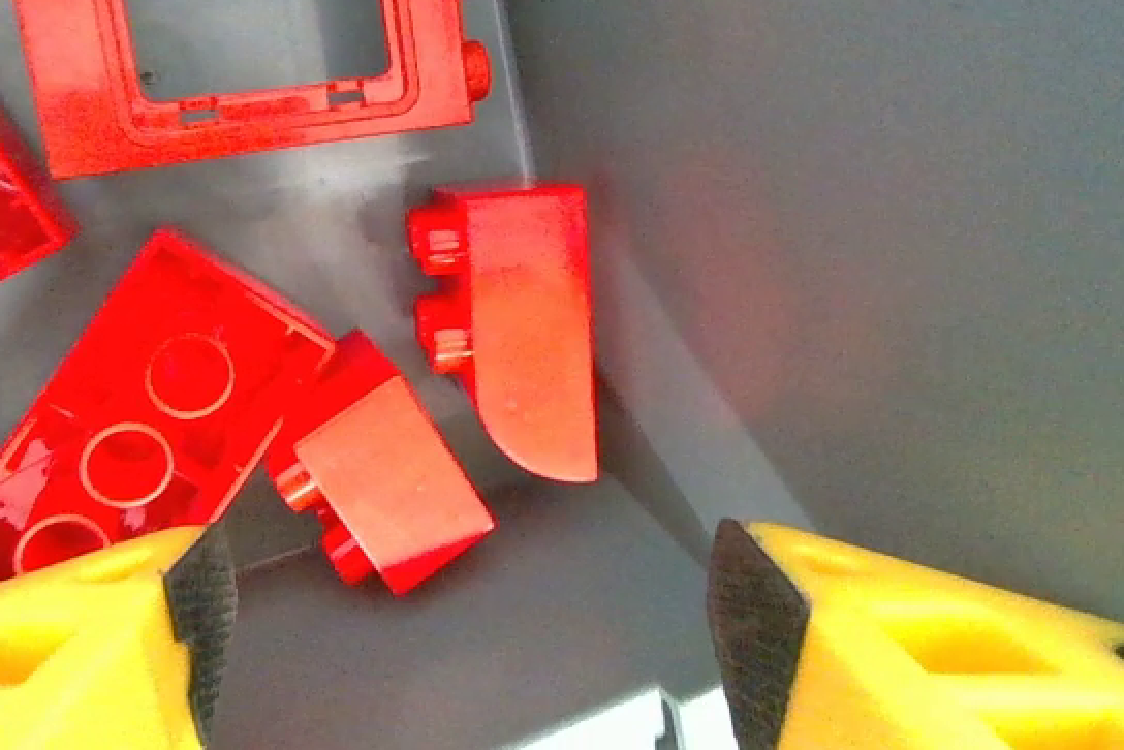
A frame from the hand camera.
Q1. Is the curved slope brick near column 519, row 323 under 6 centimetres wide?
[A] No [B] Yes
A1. [B]

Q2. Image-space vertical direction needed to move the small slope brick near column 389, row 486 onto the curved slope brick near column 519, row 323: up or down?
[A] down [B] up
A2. [B]

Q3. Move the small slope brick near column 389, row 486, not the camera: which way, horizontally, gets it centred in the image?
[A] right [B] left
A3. [A]

